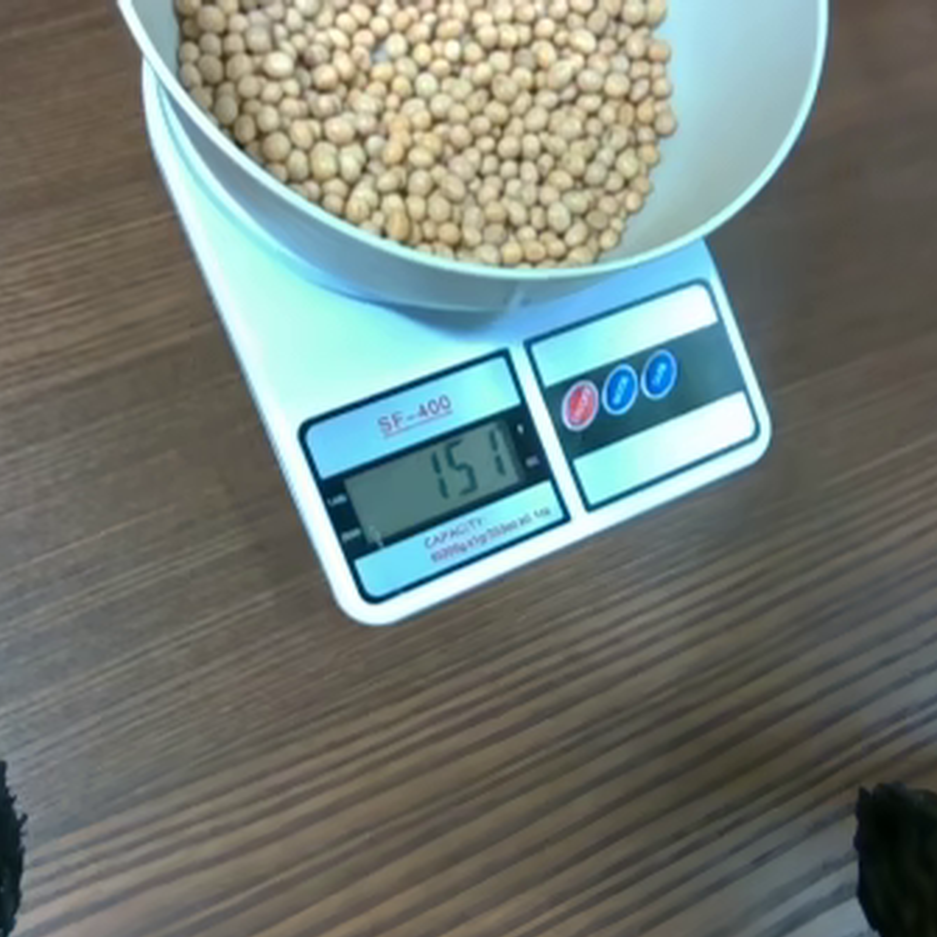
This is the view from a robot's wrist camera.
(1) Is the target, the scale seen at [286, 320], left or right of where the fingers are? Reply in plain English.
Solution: I'm going with left.
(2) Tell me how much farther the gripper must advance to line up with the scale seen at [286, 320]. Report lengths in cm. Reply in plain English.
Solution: It's 18.1 cm.
